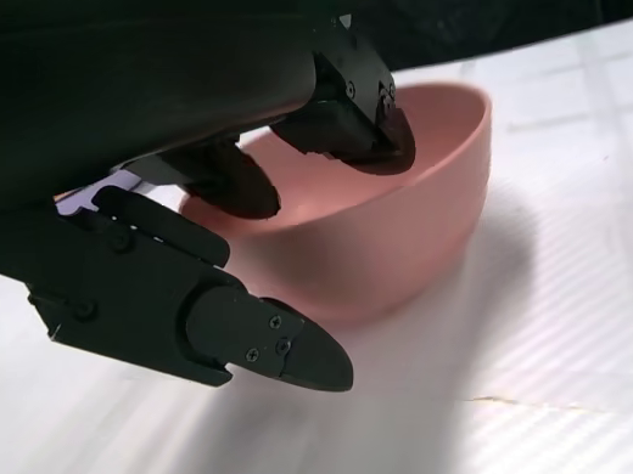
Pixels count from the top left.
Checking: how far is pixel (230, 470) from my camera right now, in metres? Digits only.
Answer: 0.142
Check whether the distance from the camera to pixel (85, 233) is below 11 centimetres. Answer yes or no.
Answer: Yes
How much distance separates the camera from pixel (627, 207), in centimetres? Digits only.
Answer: 18.0
